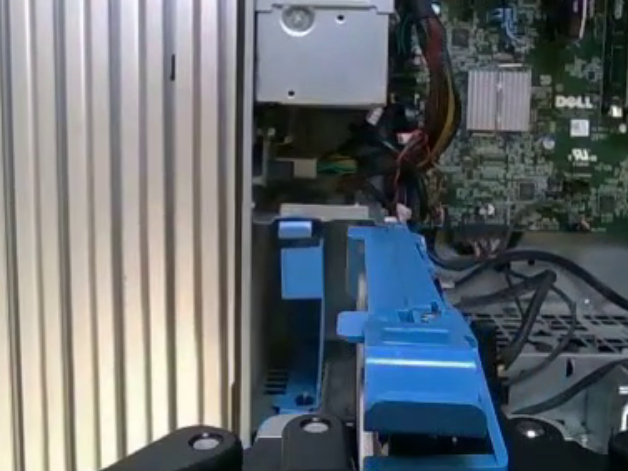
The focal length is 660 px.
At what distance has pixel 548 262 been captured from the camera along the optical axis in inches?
19.36

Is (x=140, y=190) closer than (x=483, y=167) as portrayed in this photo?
No

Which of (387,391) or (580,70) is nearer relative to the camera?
(387,391)

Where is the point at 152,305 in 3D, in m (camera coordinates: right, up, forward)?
(-0.125, -0.054, 0.527)

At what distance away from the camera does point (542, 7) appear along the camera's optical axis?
44.7 cm

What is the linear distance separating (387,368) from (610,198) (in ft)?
1.36

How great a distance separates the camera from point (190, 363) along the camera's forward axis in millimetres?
533

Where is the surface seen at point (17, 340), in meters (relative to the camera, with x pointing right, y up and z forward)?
(-0.234, -0.082, 0.540)

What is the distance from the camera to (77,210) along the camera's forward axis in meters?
0.52

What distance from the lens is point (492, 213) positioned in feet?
1.56

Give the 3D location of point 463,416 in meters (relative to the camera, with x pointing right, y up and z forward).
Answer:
(0.023, -0.028, 0.103)

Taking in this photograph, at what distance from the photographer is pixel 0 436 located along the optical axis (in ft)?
1.80

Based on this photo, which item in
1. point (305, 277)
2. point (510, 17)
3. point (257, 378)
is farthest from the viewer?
point (510, 17)

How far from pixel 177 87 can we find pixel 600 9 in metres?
0.32

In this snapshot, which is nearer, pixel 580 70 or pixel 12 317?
pixel 580 70

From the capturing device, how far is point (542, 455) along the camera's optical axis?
104 mm

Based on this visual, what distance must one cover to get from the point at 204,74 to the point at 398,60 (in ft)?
0.50

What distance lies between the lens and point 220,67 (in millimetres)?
499

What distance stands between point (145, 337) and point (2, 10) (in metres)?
0.28

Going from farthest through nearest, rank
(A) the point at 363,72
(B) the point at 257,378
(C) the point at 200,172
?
(C) the point at 200,172 > (B) the point at 257,378 > (A) the point at 363,72

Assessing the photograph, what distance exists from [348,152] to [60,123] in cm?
23.9

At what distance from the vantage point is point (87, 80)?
506 millimetres

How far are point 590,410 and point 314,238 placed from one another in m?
0.20
